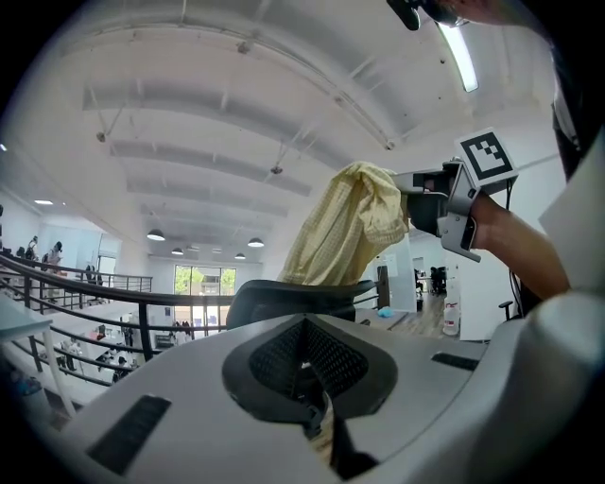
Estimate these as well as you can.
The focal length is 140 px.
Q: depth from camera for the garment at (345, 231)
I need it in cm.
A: Roughly 18.8cm
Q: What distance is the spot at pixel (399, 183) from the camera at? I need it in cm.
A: Roughly 18.0cm
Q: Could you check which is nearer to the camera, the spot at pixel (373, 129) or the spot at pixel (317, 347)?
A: The spot at pixel (317, 347)
